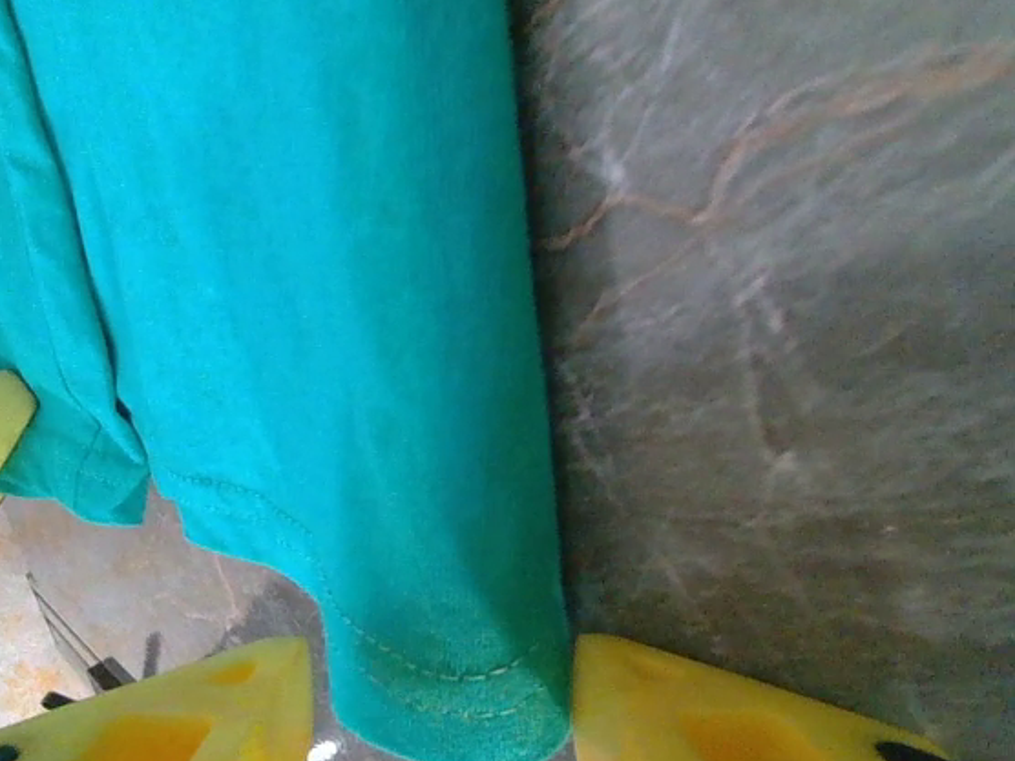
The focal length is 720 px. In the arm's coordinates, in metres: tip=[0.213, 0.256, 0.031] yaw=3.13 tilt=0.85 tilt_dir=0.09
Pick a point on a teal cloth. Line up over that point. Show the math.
Teal cloth: at (221, 194)
Going straight down, the gripper lands at: (441, 667)
Error right in the picture ≈ -0.057 m
Error up in the picture ≈ 0.049 m
Picture right, in the arm's axes = (cos(yaw), sin(yaw)) = (cos(3.13), sin(3.13)) = (-1.000, 0.012)
Picture up, in the arm's axes = (-sin(yaw), cos(yaw)) = (-0.012, -1.000)
Move = error right × picture right + error up × picture up = -0.057 × (-1.000, 0.012) + 0.049 × (-0.012, -1.000) = (0.056, -0.050) m
Target = tip + move = (0.213, 0.256) + (0.056, -0.050) = (0.269, 0.206) m
Distance to move = √(0.056² + (-0.050)²) = 0.075 m
Lined up before the move (within 0.02 m)? 0.075 ≥ 0.02, so no
